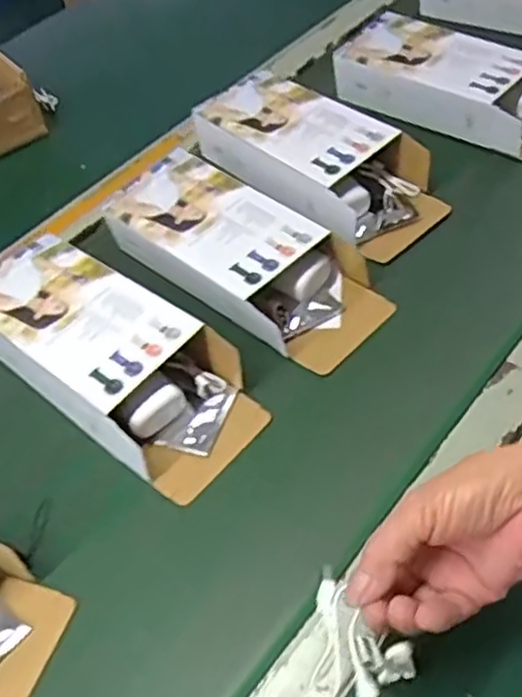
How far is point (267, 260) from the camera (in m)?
0.552
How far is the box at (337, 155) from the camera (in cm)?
64.9
